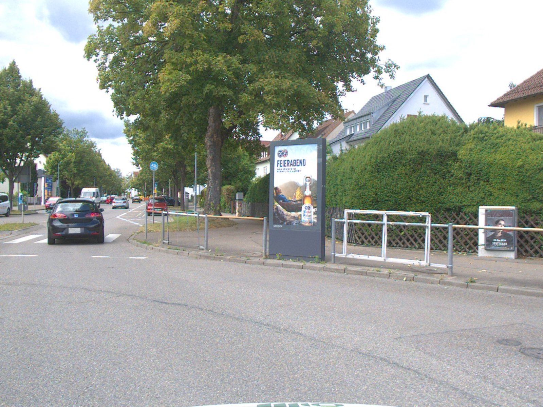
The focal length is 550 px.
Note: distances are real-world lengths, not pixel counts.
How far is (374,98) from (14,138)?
3620 centimetres

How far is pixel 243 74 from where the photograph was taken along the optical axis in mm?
19608

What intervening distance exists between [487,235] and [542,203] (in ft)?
4.48

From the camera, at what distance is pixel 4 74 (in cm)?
4837

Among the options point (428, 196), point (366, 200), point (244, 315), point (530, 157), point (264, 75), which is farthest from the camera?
point (264, 75)

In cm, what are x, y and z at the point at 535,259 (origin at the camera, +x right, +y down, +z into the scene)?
(578, 117, 1202)

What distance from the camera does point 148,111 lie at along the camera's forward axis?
26070mm

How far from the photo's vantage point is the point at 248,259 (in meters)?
12.5

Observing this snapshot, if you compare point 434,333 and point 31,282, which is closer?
point 434,333

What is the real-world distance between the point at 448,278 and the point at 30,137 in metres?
44.7

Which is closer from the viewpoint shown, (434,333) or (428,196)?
(434,333)

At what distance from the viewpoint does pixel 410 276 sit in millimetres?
10028

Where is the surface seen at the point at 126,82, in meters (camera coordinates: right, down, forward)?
(-6.64, -5.27, 25.13)

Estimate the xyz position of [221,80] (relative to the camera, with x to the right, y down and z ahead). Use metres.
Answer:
(-1.86, -4.37, 20.35)

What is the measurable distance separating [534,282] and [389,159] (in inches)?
225

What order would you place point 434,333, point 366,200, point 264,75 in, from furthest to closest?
point 264,75 > point 366,200 > point 434,333

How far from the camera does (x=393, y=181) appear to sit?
1404cm

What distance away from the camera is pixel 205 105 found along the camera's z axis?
68.7 feet

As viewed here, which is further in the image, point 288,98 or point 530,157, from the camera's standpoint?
point 288,98

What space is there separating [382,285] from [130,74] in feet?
65.6

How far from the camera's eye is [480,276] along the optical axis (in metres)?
9.65

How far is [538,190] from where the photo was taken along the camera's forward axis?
12.2m

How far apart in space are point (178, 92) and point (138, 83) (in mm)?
7097
